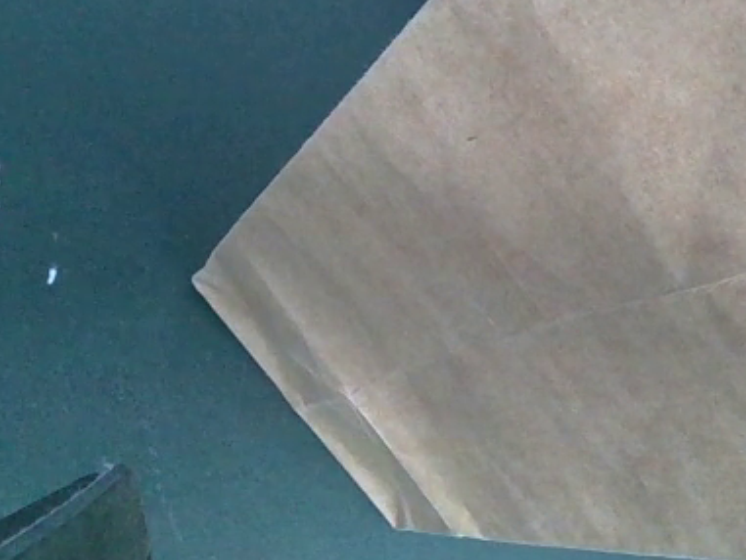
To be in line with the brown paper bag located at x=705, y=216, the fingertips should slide 3 cm right.
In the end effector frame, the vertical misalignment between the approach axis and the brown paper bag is 3 cm up.
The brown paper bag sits 11 cm from the camera.
